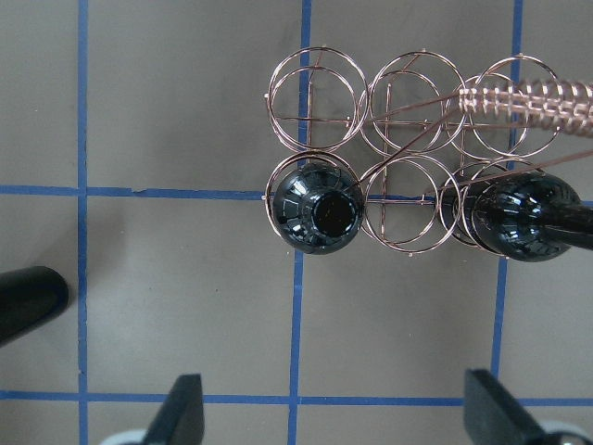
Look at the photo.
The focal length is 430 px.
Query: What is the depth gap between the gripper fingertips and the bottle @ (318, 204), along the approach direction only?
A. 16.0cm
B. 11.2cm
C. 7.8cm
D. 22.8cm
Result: C
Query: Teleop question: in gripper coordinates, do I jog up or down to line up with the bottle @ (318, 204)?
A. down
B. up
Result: B
